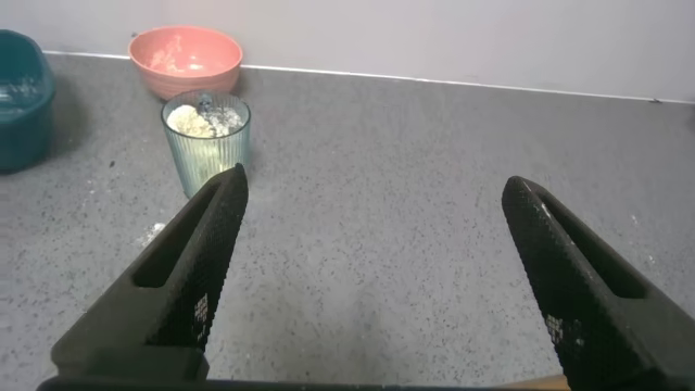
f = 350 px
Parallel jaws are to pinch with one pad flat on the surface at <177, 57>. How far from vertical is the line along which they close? 45 deg
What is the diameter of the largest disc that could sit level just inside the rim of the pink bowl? 13.9cm
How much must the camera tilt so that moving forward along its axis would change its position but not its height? 45 deg
